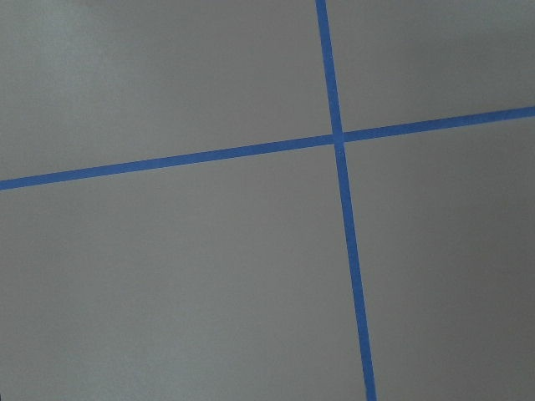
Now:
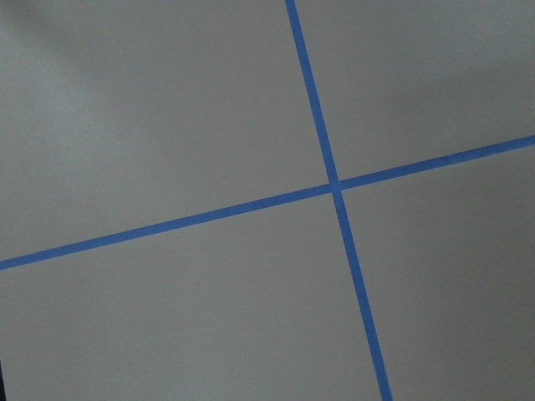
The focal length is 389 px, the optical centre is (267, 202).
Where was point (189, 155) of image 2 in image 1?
[190, 91]
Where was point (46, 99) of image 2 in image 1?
[43, 16]
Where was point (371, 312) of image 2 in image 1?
[359, 267]
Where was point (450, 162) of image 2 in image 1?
[458, 124]
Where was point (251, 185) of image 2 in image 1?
[252, 128]
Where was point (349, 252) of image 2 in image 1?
[345, 206]
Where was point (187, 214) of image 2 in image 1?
[184, 152]
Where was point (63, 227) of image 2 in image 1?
[54, 154]
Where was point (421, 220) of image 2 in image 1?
[421, 181]
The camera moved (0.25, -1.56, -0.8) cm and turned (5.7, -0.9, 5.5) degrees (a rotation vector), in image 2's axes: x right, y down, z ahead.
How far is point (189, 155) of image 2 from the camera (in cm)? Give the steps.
In image 1: (190, 91)
Lens distortion: small
Without the rotation = (190, 91) rotated by (-5.7, 0.9, -5.5) degrees = (190, 139)
Shift in y = 139 − 155 = -16 px
Pixels from centre = 139 − 202 = -63 px
Depth = (focal length × move down − pixels from centre × move ahead) / shift = (389 × (-1.56) − (-63) × (-0.8)) / (-16) = (-606.84 − 50.4) / (-16) = -657.24 / (-16) = 41.1 cm
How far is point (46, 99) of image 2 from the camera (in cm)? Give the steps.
In image 1: (43, 16)
Lens distortion: small
Without the rotation = (43, 16) rotated by (-5.7, 0.9, -5.5) degrees = (45, 83)
Shift in y = 83 − 99 = -16 px
Pixels from centre = 83 − 202 = -119 px
Depth = (focal length × move down − pixels from centre × move ahead) / shift = (389 × (-1.56) − (-119) × (-0.8)) / (-16) = (-606.84 − 95.2) / (-16) = -702.04 / (-16) = 43.9 cm
